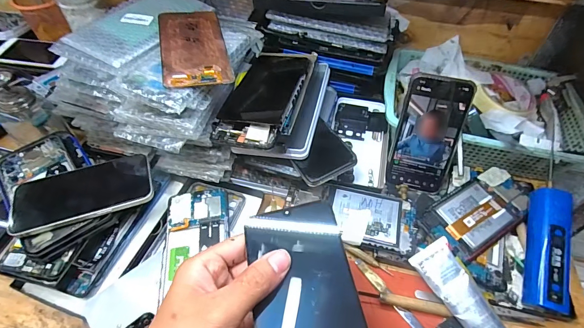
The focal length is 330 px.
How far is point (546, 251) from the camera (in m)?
0.347
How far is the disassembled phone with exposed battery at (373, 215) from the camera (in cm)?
40.1
